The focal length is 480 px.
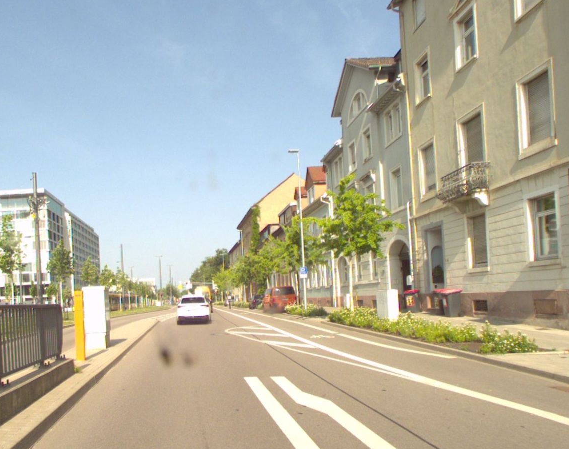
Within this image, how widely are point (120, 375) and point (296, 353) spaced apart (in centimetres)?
522

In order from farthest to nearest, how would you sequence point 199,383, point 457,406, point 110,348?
point 110,348
point 199,383
point 457,406

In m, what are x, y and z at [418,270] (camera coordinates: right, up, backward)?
(6.04, -2.28, -24.95)

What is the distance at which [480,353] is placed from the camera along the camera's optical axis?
12202mm

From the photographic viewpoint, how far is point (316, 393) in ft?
25.0

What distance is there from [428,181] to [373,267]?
7.78 m

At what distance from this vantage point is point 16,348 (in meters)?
5.78

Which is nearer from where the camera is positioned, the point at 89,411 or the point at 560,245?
the point at 89,411

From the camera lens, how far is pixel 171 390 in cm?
763

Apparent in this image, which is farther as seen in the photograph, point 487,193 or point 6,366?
point 487,193

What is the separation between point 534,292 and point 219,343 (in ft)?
33.2

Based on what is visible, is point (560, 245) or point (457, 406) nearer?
point (457, 406)

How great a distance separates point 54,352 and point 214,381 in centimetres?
291

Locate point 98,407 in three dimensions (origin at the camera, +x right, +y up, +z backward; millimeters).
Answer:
(-2636, -2548, -6257)

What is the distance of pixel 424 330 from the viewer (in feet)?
51.6

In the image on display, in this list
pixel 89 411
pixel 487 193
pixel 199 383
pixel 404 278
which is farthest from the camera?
pixel 404 278

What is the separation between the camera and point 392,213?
1101 inches

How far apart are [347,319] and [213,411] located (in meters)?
15.4

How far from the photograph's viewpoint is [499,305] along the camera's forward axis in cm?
1909

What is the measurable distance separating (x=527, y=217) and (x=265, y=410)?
14.1m

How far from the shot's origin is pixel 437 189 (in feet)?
76.8

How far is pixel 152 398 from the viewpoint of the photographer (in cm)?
696

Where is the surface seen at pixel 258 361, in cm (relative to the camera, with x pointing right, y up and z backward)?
(-65, -316, -1113)
